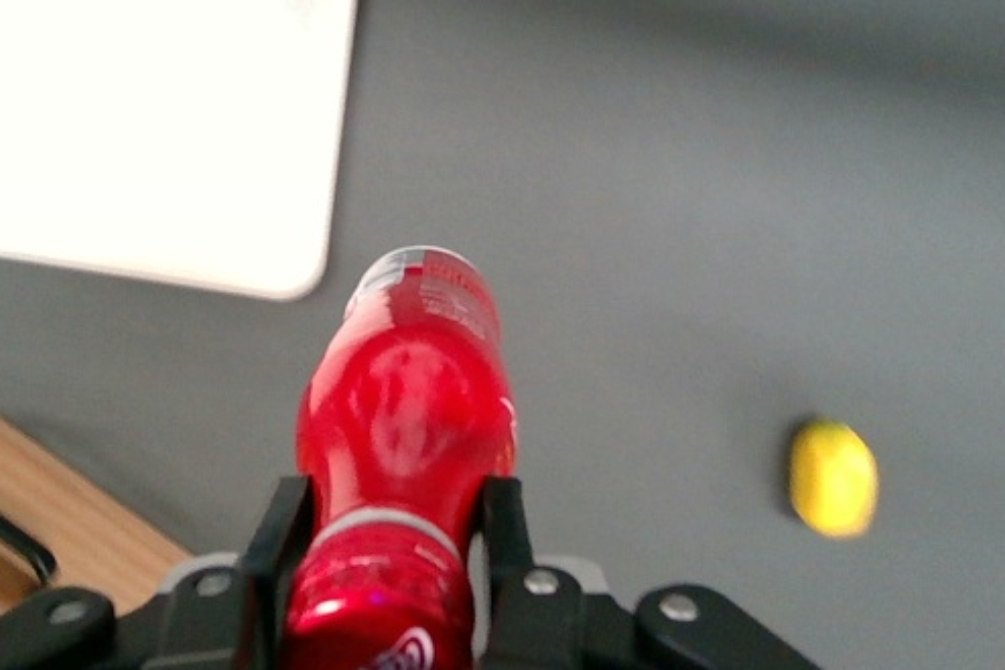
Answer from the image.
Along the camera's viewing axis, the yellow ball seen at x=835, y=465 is 55 cm out.
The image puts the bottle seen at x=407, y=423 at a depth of 15 cm.
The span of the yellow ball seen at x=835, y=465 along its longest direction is 8 cm.
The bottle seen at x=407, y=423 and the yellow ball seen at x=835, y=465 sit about 50 cm from each other.
